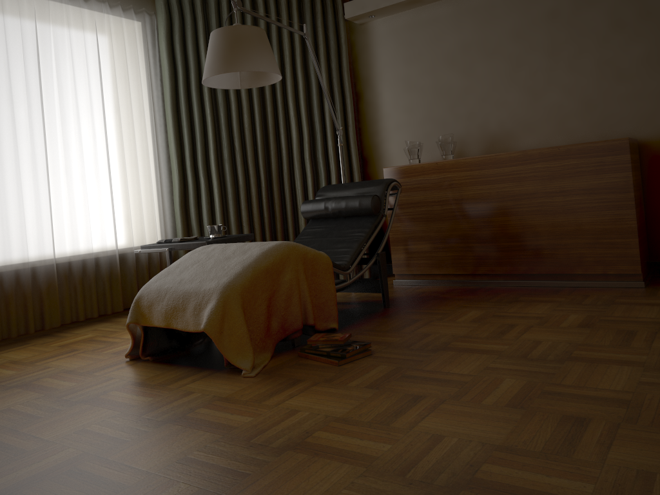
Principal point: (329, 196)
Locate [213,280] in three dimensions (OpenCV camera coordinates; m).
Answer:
(-0.52, 0.37, 2.55)

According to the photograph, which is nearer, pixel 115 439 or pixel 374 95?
pixel 115 439

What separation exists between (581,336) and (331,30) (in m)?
3.19

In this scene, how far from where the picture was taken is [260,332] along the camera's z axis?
2561 mm

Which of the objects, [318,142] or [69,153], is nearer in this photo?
[69,153]

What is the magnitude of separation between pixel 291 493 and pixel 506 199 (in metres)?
2.83

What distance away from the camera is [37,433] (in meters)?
1.93

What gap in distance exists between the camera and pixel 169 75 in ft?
14.6

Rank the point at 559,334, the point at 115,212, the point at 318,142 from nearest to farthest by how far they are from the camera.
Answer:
the point at 559,334 < the point at 115,212 < the point at 318,142

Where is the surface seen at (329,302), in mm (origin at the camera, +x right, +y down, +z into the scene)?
(-2, 554, 2967)

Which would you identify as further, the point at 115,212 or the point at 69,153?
the point at 115,212

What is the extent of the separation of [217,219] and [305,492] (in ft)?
10.7

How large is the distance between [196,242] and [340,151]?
4.49ft

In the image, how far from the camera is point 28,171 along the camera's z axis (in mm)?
3634

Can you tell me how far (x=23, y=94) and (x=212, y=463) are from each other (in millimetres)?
2981

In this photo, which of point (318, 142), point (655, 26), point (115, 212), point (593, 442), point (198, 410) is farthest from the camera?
point (318, 142)

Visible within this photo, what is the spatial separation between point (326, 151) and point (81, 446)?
129 inches

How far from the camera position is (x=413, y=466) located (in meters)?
1.45

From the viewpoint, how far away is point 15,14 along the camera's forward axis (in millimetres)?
3644

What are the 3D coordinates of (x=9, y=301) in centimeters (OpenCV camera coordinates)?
(-194, 64, 345)

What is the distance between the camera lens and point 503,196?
150 inches

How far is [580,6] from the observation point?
389 centimetres

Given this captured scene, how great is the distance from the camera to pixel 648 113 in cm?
369
